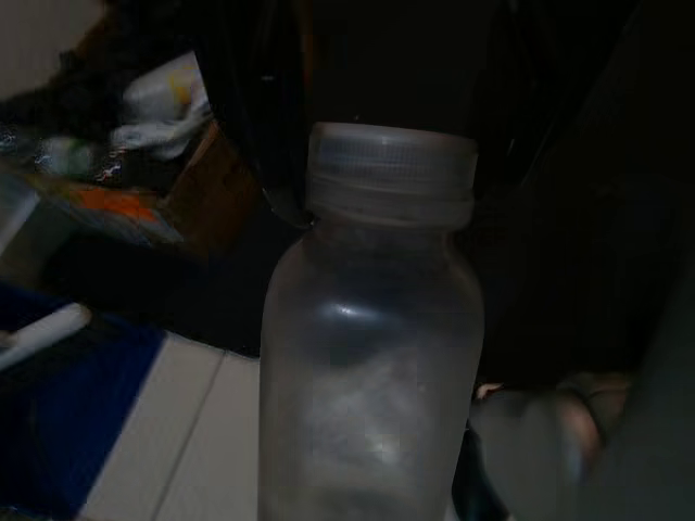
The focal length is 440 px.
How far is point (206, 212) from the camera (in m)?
0.467
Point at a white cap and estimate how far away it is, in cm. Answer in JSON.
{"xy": [389, 176], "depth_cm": 7.8}
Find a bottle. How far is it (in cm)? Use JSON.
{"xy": [373, 333], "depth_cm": 9.1}
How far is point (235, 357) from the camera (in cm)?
51.2
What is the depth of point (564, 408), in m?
0.197
